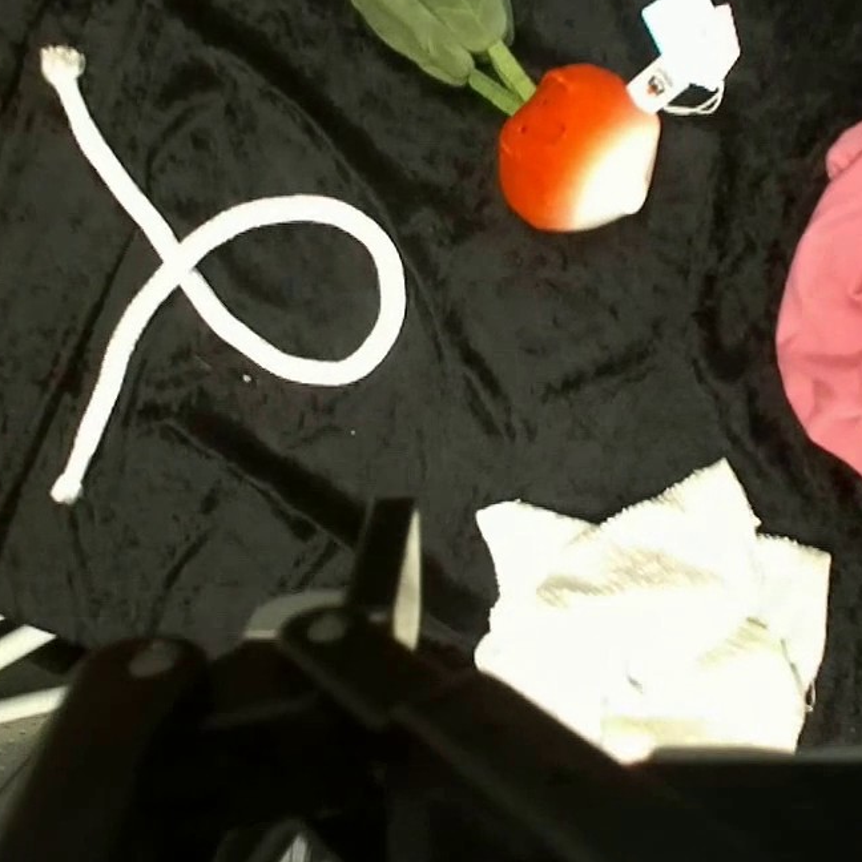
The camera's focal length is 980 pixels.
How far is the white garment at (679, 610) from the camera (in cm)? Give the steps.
Real span ≈ 18.8 cm
Edges: (490, 624), (827, 600)
Span in pixels = √((827 - 490)² + (624 - 600)²) = 338 px
Depth = focal length · real span / span in pixels = 980 · 18.8 / 338 = 54.5 cm
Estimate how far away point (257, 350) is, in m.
0.585
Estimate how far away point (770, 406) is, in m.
0.531
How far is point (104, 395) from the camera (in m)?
0.606
